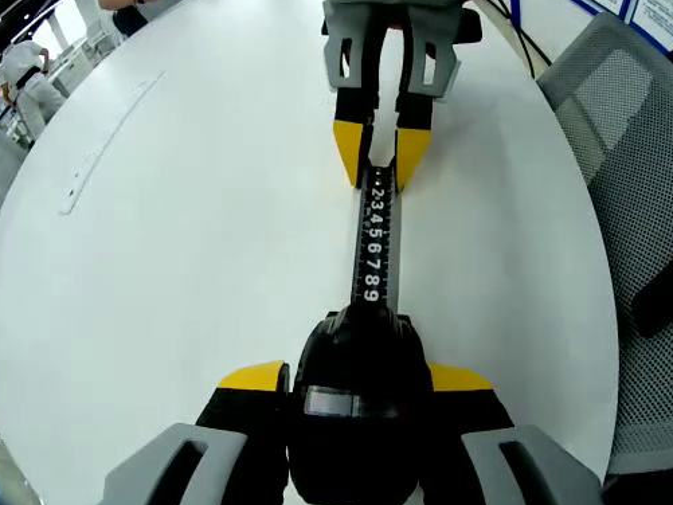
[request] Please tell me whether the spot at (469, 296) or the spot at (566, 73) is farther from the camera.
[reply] the spot at (566, 73)
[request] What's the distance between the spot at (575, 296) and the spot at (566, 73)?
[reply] approx. 11.0 inches
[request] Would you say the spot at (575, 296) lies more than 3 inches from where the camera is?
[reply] yes
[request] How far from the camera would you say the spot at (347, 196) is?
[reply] approx. 8.0 inches
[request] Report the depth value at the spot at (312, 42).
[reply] approx. 12.6 inches
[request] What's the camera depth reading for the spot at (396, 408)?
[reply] approx. 3.0 inches
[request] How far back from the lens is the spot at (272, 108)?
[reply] approx. 10.2 inches
